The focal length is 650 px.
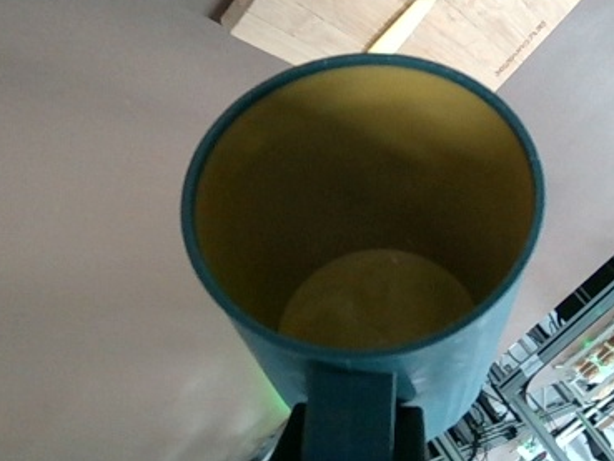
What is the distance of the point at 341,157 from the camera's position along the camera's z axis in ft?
0.617

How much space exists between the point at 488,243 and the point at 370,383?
69 mm

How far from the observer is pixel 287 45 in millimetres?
475

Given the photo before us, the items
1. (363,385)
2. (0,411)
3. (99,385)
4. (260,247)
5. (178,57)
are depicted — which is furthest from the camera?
(99,385)

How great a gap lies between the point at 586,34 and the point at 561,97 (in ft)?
0.334

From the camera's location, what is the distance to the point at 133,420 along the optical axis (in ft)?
2.787

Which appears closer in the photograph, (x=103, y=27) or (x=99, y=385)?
(x=103, y=27)

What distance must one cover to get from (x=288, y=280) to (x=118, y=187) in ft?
1.165

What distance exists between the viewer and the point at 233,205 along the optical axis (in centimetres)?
17.0

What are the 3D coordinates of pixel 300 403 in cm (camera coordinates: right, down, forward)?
(-0.1, 4.2, 15.7)

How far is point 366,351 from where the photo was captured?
12.6 cm

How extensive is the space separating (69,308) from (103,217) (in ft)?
0.387

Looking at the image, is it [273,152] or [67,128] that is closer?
[273,152]

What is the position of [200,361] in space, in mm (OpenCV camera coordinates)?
(-128, 162, 822)

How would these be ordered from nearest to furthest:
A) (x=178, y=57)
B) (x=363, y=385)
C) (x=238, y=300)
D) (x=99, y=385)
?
1. (x=363, y=385)
2. (x=238, y=300)
3. (x=178, y=57)
4. (x=99, y=385)

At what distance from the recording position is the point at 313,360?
0.422ft

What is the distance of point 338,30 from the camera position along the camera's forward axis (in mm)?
489

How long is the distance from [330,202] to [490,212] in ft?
0.169

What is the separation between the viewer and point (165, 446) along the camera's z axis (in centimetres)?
96.4

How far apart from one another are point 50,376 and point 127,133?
31.2 centimetres

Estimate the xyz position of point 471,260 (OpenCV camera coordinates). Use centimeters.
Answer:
(5.2, 0.9, 19.8)

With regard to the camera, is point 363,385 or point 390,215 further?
point 390,215

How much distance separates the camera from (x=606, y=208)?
4.053ft
